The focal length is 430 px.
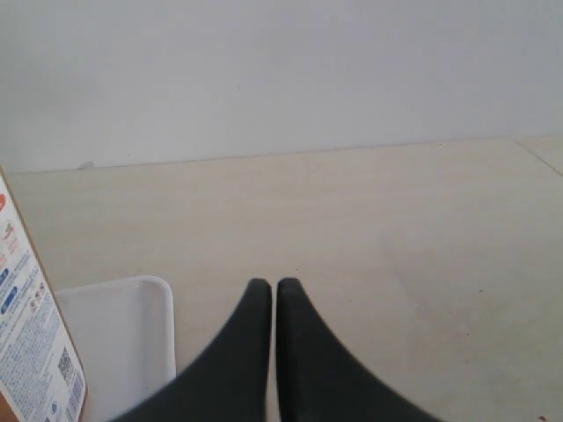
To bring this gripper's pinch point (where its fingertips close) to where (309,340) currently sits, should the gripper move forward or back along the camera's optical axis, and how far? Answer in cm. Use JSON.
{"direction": "back", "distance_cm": 3.7}

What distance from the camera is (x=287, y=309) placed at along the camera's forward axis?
97mm

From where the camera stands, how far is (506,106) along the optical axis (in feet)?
1.953

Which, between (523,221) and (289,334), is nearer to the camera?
(289,334)

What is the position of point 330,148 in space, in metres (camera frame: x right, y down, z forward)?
(0.069, -0.062, 0.605)

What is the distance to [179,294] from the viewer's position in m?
0.379

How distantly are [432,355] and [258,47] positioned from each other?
37.3 centimetres

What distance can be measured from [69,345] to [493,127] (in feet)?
1.901

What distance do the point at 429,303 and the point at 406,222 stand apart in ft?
0.375

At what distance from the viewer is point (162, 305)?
1.189ft

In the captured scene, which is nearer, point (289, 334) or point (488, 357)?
point (289, 334)

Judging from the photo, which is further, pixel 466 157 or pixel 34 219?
pixel 466 157

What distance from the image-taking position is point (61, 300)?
0.372 metres

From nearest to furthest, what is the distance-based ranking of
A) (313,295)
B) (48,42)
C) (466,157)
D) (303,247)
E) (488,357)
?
(488,357)
(313,295)
(303,247)
(48,42)
(466,157)

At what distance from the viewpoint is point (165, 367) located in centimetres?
31.2

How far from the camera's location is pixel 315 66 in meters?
0.531

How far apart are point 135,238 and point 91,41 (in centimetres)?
22.8

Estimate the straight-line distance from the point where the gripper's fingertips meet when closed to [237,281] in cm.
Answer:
27.7

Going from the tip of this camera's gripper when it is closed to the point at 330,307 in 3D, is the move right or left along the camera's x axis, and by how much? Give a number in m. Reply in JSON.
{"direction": "right", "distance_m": 0.042}

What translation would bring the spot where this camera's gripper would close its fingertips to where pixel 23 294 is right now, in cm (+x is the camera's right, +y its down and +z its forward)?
(-12.9, 1.9, 10.1)

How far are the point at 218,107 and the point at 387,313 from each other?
330 millimetres

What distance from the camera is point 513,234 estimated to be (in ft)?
1.434

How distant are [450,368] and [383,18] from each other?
381mm

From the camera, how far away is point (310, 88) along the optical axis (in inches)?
21.59

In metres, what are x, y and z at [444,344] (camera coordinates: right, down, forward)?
(0.123, 0.113, 0.327)

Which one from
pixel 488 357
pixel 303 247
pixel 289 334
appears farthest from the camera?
pixel 303 247

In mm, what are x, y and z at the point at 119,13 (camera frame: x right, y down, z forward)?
(-175, -194, 473)
